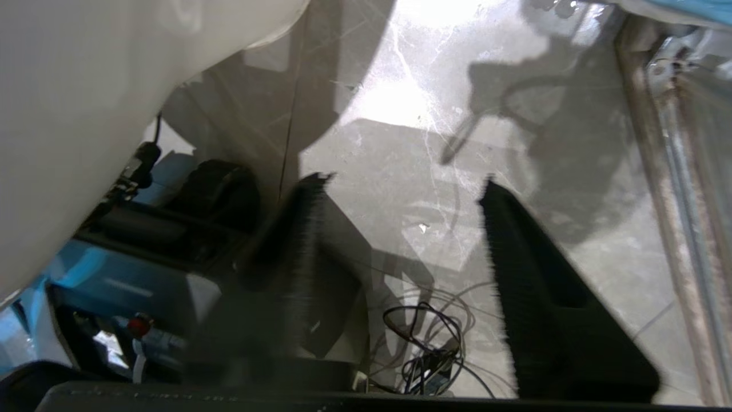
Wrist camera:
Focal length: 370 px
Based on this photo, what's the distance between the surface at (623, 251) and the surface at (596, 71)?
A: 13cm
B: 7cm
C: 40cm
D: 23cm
D: 23cm
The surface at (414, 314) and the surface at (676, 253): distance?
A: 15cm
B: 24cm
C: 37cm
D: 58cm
C: 37cm
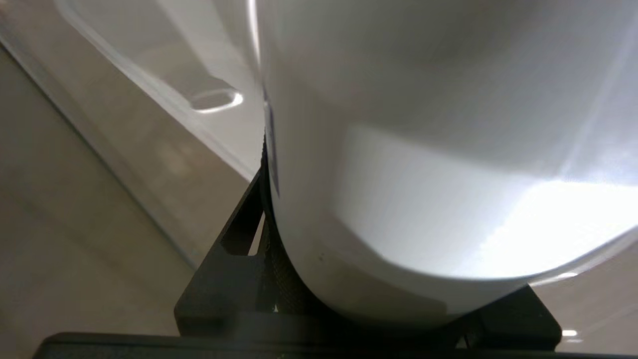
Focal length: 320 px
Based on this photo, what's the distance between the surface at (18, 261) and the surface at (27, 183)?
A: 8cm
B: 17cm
A: 8cm
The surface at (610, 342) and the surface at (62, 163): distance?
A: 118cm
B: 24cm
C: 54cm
C: 54cm
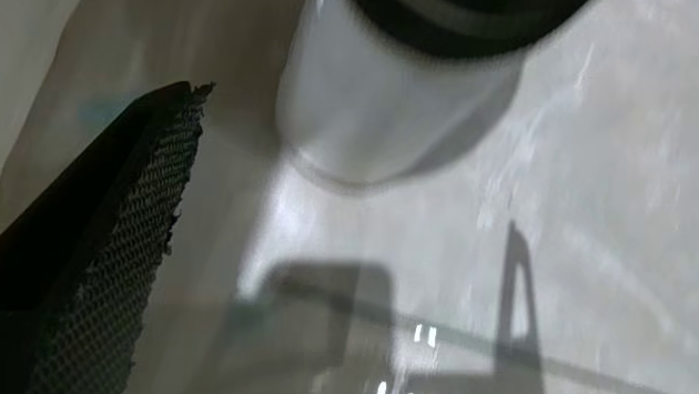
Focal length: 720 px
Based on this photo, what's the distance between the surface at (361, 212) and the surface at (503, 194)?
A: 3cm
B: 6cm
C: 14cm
B: 6cm
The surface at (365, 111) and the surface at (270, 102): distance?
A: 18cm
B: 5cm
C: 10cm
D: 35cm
C: 10cm
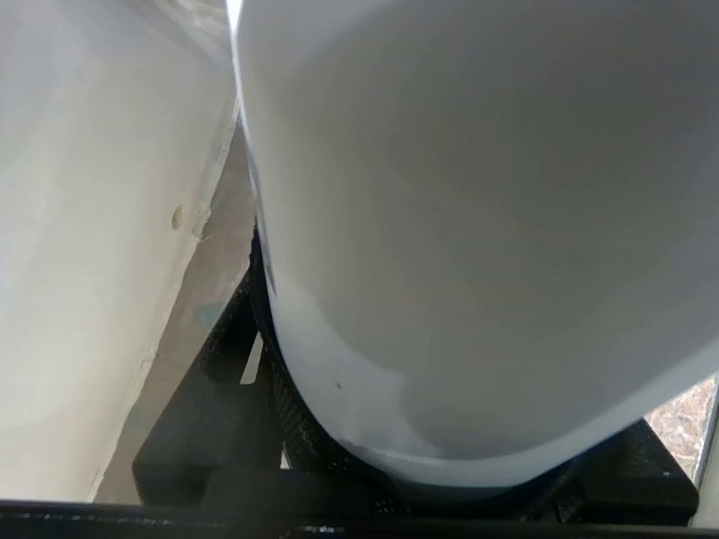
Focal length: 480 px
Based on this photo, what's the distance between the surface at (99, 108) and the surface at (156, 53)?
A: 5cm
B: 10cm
A: 5cm
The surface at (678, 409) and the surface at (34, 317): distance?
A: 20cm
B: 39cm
B: 39cm
